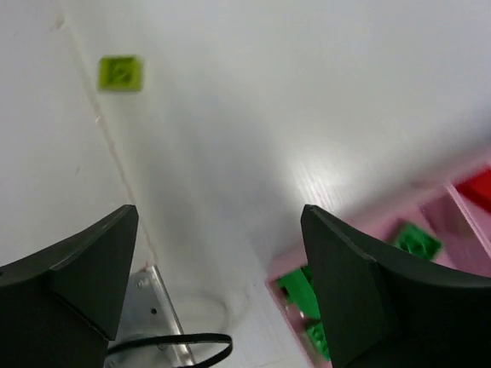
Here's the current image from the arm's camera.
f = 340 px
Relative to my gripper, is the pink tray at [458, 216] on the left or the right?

right

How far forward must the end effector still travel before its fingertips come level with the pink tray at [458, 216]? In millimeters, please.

47

